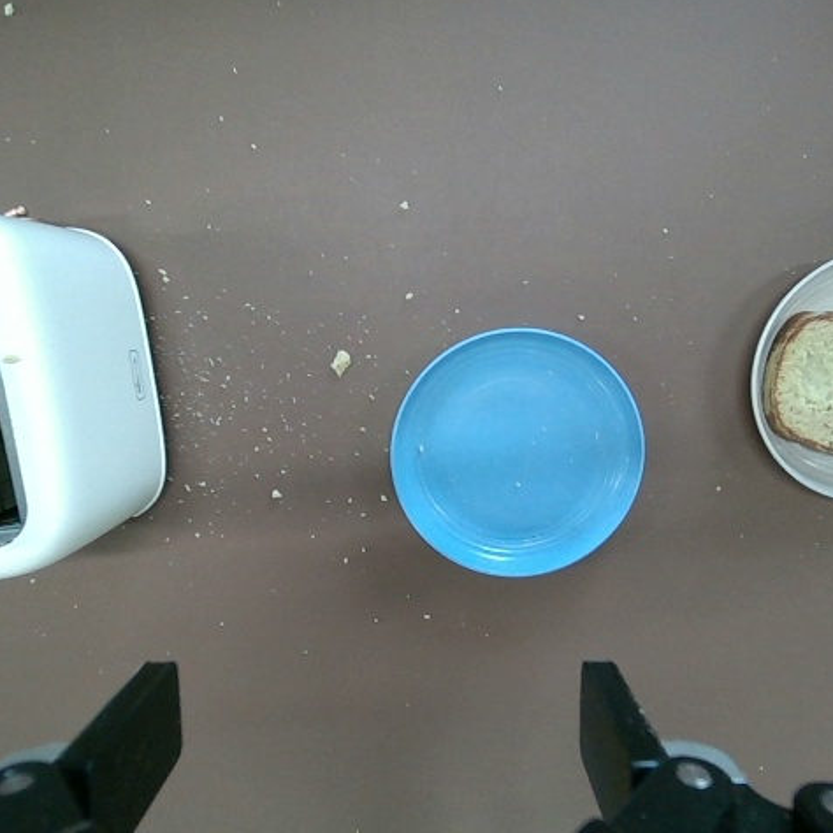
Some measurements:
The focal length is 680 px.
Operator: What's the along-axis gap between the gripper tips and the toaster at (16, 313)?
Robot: 229 millimetres
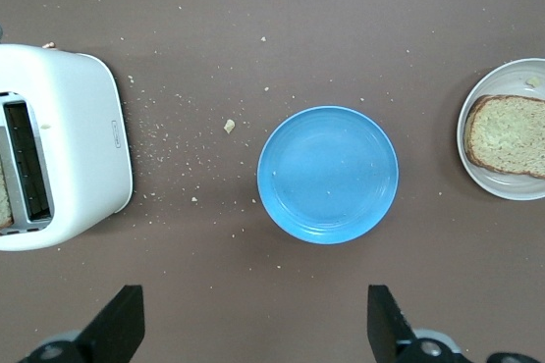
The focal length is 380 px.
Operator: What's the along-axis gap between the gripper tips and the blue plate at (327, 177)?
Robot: 387 millimetres
